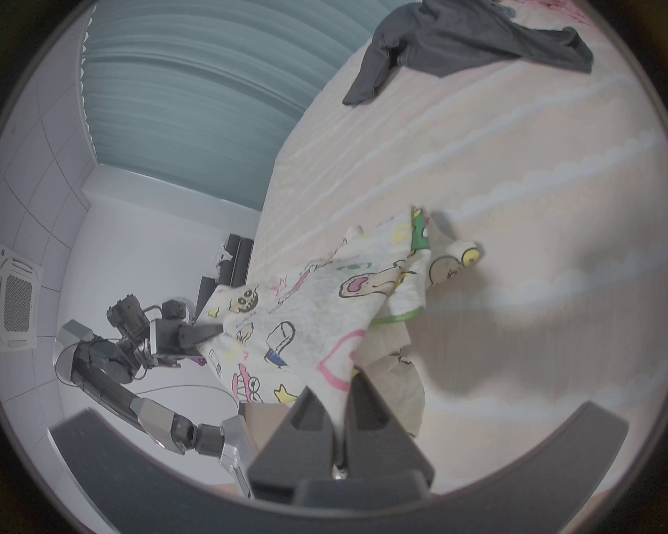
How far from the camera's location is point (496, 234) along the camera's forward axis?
10.7cm

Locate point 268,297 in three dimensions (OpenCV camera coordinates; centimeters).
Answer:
(-7.2, 3.4, 19.3)

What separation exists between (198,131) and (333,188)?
1951mm

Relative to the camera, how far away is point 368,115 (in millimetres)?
303

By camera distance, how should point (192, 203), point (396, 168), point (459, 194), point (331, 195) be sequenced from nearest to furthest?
point (459, 194) → point (396, 168) → point (331, 195) → point (192, 203)

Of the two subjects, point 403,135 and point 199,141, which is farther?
point 199,141

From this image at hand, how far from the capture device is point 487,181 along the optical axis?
4.56 inches

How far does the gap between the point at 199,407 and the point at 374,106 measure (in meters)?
3.011

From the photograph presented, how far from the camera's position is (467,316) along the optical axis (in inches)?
4.51

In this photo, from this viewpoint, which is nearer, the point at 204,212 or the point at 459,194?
the point at 459,194

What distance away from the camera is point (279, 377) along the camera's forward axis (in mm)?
112

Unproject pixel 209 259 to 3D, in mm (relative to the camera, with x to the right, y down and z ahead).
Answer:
(-1652, -99, 2110)

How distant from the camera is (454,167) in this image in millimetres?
144

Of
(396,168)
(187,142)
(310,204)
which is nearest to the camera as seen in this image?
(396,168)

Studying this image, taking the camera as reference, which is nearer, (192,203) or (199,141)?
(199,141)

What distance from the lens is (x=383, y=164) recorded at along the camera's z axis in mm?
234

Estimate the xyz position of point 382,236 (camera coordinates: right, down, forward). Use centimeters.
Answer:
(3.8, -2.3, 13.6)

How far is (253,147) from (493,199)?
2079mm

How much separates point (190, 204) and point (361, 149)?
2666 millimetres

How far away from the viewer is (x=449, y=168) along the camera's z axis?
149mm

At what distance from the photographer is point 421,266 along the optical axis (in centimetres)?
10.1

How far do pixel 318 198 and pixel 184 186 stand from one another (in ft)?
8.601

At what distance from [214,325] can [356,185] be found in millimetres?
295
